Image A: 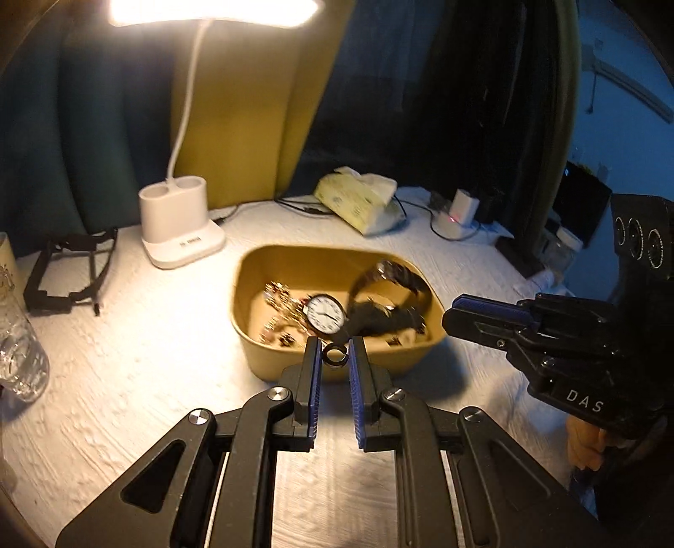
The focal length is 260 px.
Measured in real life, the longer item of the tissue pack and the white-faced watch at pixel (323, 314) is the tissue pack.
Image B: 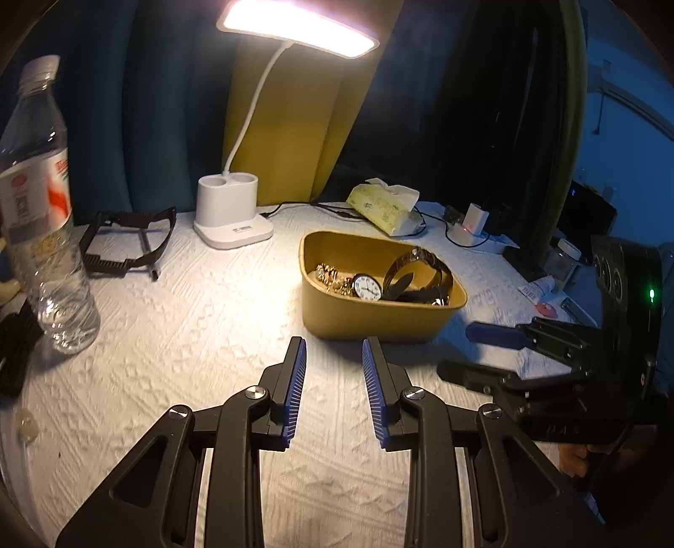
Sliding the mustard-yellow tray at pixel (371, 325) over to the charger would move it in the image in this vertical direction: up.
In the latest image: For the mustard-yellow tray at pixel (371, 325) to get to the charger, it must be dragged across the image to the right.
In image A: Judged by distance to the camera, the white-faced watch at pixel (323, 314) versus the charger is closer.
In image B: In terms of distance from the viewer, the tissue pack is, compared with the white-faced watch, farther.
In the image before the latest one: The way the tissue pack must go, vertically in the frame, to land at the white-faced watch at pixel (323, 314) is down.
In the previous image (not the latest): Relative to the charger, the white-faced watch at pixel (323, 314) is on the left in the image.
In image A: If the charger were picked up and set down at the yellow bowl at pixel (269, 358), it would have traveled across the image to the left.
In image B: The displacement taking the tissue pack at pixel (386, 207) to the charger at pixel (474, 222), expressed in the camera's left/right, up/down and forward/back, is 20.9 centimetres to the right, 0.1 centimetres down and 6.4 centimetres forward.
